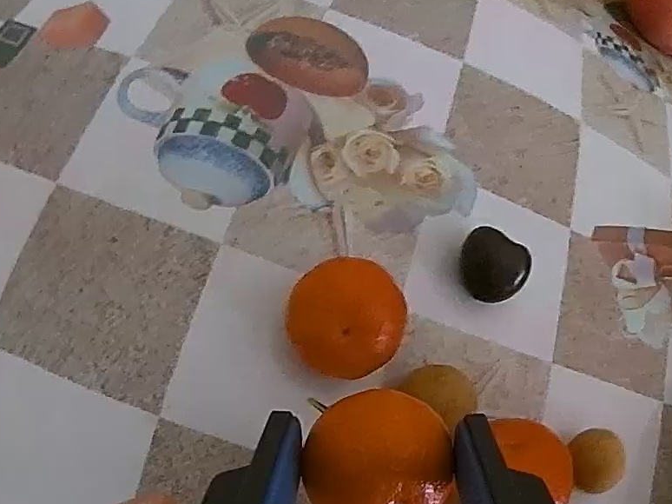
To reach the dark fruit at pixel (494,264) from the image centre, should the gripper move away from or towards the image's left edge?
away from
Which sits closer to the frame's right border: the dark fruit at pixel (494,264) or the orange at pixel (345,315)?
the dark fruit
